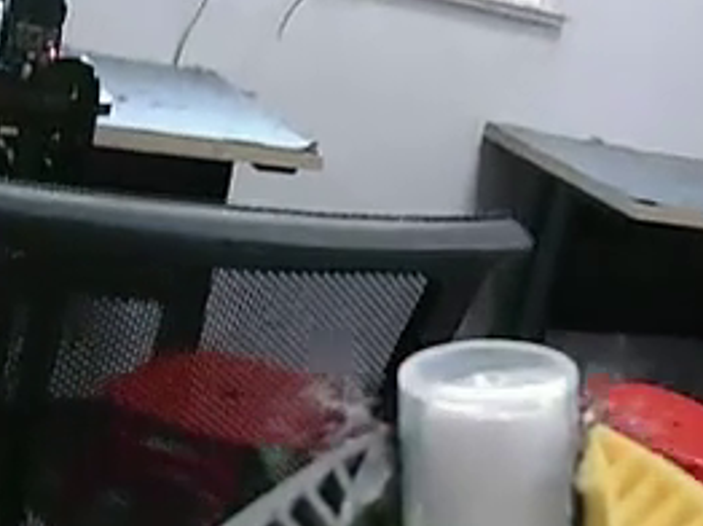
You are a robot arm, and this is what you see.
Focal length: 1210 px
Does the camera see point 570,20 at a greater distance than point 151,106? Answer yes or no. yes
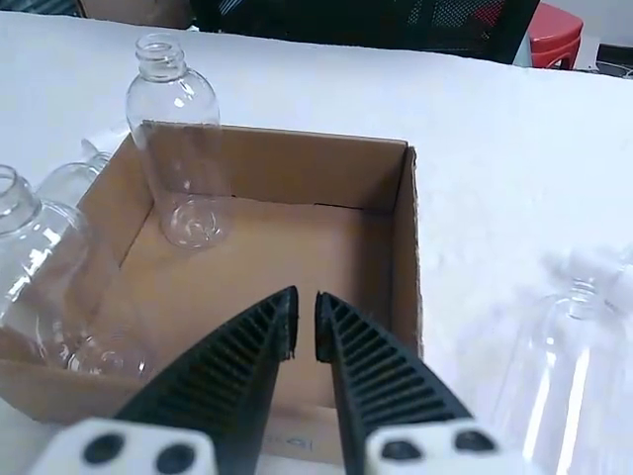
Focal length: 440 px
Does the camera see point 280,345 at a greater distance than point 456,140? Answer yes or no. no
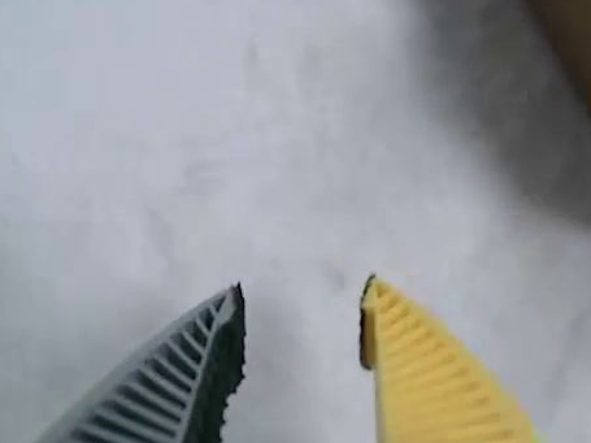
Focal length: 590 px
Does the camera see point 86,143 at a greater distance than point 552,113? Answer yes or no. yes
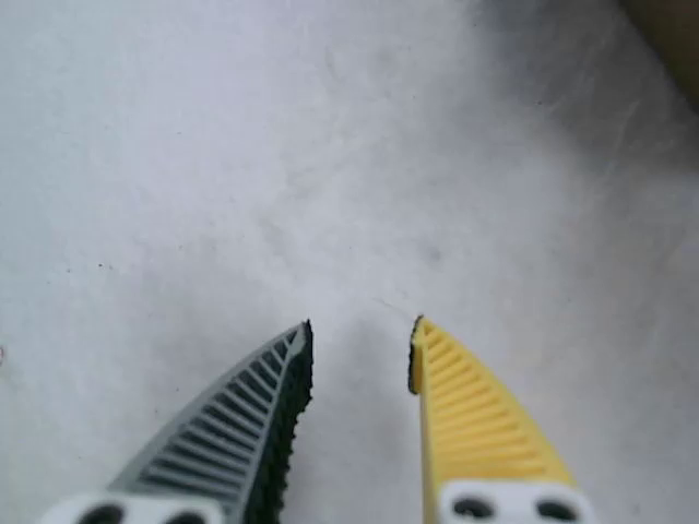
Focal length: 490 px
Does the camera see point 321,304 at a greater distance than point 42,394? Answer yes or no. no
